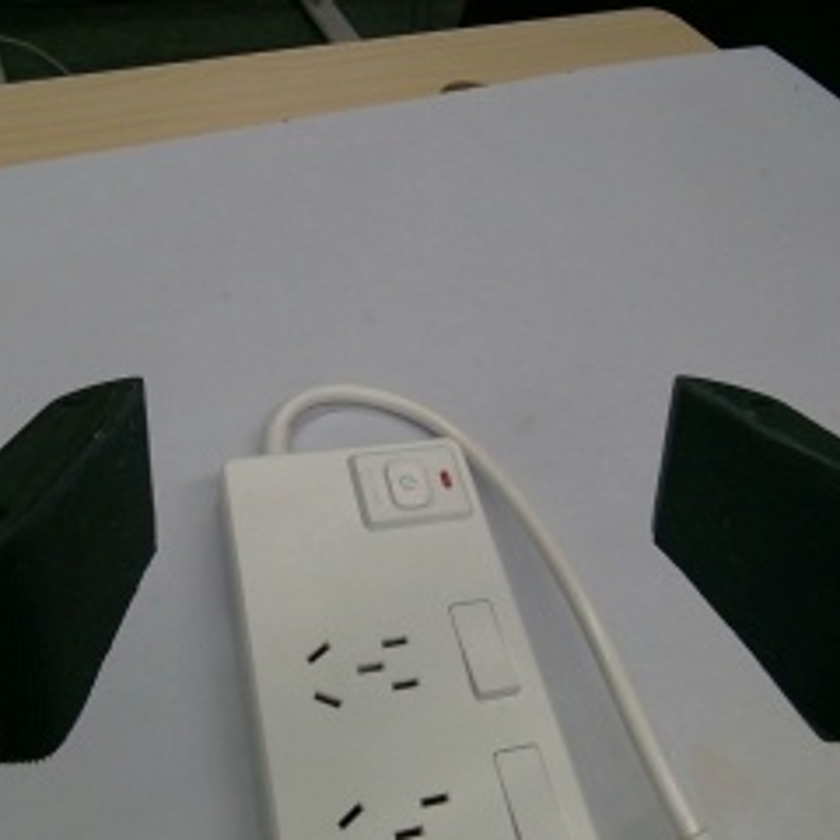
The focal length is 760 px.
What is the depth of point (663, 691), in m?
0.253
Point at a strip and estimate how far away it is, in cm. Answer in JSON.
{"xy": [386, 684], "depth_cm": 21.7}
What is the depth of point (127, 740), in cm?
22.2
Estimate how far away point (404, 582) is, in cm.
23.7
